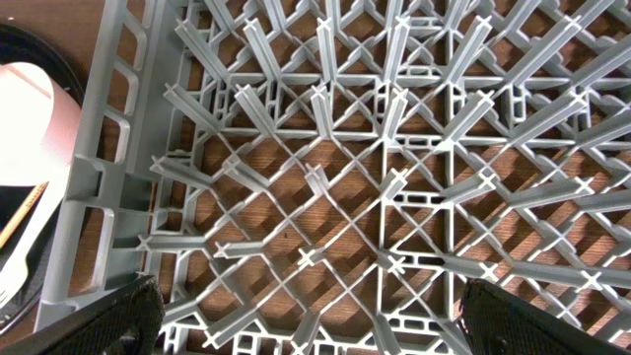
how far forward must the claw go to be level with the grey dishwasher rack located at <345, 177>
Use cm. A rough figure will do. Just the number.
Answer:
19
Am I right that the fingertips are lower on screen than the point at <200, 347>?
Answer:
no
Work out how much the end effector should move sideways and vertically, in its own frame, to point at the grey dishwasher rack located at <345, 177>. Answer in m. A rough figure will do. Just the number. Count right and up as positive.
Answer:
0.03, -0.05
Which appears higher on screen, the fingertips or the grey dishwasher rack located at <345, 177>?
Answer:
the grey dishwasher rack located at <345, 177>
